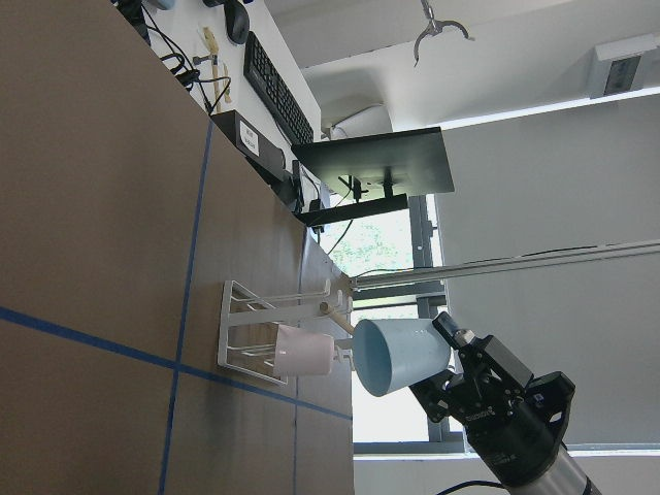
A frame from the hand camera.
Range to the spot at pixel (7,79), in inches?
It's about 17.0 in away.

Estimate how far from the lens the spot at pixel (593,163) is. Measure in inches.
101.3 in or so.

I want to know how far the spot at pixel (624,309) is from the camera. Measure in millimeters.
It's 2286 mm away.

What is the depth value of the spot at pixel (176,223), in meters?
Roughly 0.654 m from the viewpoint.

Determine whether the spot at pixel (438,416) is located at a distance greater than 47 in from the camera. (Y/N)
N

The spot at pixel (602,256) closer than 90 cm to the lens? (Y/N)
N

